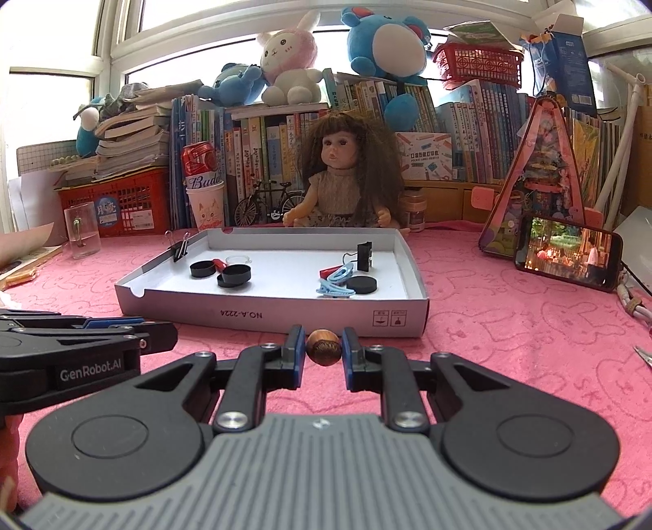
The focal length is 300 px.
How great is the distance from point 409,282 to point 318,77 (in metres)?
0.515

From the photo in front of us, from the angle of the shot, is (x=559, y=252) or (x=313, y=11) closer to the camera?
(x=559, y=252)

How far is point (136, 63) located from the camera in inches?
27.25

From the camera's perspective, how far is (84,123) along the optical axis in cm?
54.0

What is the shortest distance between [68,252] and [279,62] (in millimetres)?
653

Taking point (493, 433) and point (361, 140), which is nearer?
point (493, 433)

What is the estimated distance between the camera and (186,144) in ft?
1.859

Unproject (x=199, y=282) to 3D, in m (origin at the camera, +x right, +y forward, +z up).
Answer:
(-0.149, 0.346, -0.027)

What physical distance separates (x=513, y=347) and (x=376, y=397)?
0.128 m

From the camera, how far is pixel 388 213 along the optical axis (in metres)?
0.465

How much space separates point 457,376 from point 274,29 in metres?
0.883

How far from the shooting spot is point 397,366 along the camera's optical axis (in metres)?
0.085

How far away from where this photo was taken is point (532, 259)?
1.129 ft

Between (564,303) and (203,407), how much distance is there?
0.362m

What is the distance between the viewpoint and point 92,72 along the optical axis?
24.60 inches

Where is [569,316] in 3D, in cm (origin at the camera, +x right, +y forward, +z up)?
(25.9, 23.6, -6.0)

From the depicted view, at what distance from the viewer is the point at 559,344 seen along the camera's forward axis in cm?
19.9

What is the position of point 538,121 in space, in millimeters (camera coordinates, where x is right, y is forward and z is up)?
(299, 309, 191)

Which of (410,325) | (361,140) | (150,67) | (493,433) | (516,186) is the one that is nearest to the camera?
(493,433)

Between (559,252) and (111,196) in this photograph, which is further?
(111,196)

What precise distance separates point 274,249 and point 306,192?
0.556 ft

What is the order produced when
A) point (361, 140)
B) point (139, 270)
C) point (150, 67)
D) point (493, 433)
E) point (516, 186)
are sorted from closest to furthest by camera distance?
point (493, 433)
point (139, 270)
point (516, 186)
point (361, 140)
point (150, 67)

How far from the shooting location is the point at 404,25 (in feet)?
1.740
